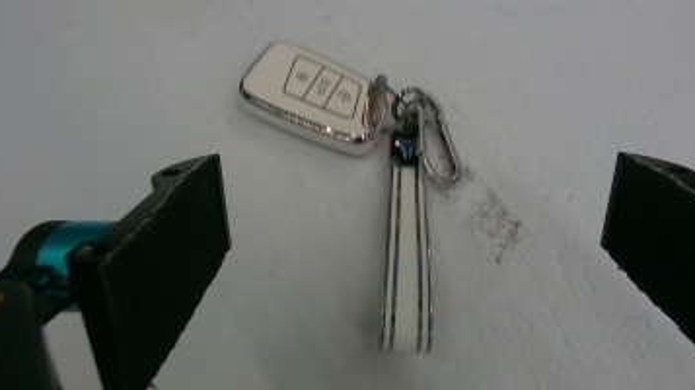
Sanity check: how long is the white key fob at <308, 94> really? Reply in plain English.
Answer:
It measures roughly 64 mm.
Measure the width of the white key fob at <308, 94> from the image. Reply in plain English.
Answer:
39 mm wide.
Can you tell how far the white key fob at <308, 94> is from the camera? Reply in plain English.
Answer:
Somewhere near 185 mm.
